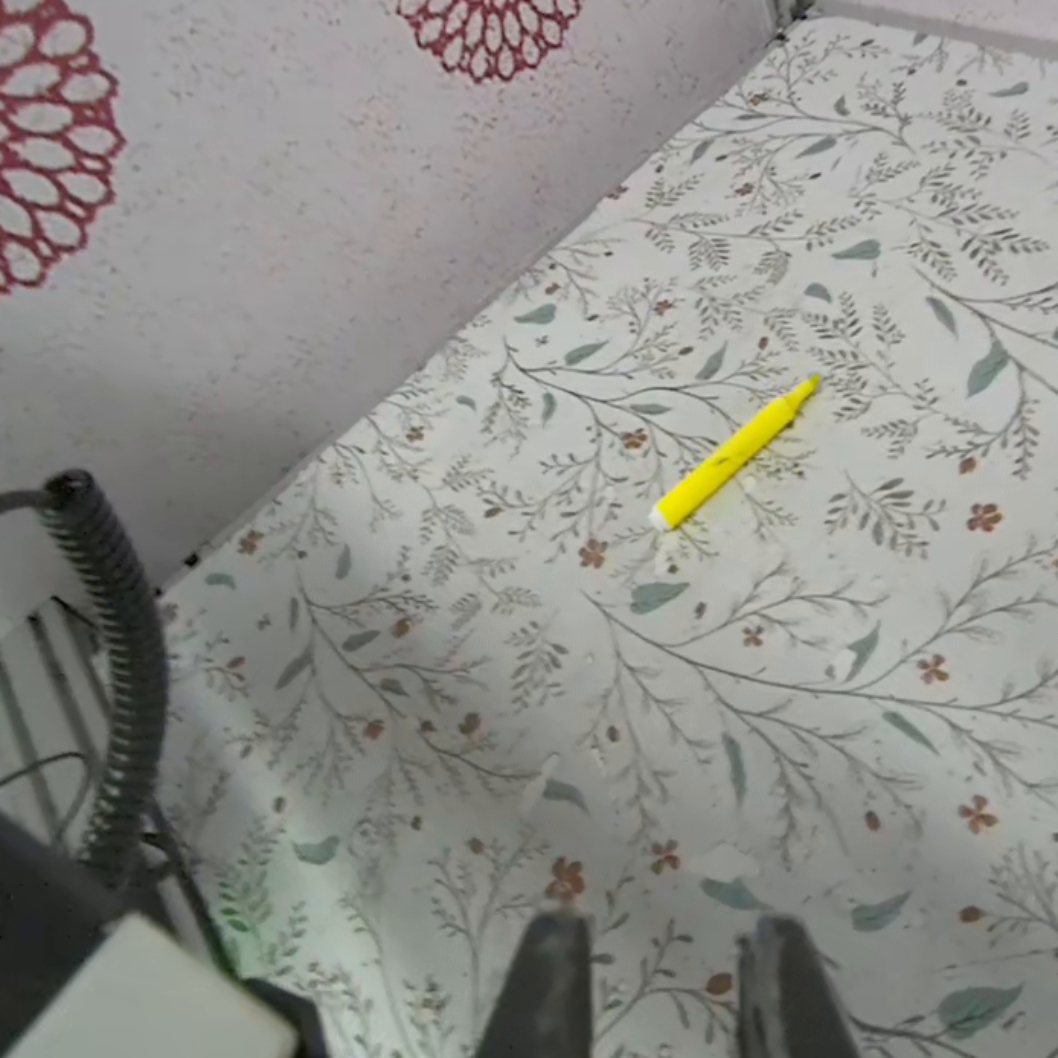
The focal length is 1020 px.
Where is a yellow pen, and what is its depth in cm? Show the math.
Location: (737, 450)
Opposite edges: (658, 523), (816, 379)
Size in pixels = √((816 - 658)² + (523 - 379)²) = 214 px
Physical size ≈ 11.8 cm
Distance from the camera = focal length × physical size / size in pixels = 1020 × 11.8 / 214 = 56.2 cm
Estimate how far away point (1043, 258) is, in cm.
59.2
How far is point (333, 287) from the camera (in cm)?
74.4
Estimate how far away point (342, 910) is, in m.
0.474
